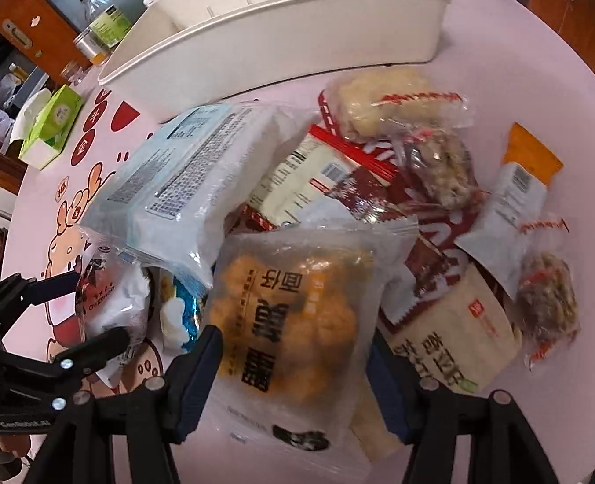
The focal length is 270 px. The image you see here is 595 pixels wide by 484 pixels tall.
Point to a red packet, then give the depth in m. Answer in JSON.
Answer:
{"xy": [377, 186], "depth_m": 0.152}

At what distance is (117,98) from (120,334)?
0.361 meters

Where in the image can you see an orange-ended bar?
[518, 186]

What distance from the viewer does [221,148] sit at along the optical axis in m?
0.151

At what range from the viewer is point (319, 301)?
0.338ft

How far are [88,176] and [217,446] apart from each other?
31.8 centimetres

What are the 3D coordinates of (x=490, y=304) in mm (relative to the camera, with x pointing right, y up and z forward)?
(109, -33, 120)

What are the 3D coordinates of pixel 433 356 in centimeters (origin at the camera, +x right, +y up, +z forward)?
(7.2, -5.8, 11.8)

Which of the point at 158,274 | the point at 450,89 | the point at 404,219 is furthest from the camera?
the point at 450,89

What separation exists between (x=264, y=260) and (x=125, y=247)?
0.088m

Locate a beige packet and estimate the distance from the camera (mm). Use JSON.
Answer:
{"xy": [456, 331], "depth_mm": 119}

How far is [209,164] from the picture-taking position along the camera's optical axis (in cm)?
14.4

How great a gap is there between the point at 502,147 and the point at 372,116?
11.4 cm

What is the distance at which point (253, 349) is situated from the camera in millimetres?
104

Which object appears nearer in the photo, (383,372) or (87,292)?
(383,372)

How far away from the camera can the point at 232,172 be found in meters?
0.138

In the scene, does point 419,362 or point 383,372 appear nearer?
point 383,372

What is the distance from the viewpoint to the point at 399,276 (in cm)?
13.0

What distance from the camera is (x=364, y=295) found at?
10.1 centimetres

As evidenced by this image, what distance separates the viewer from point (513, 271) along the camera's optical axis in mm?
118
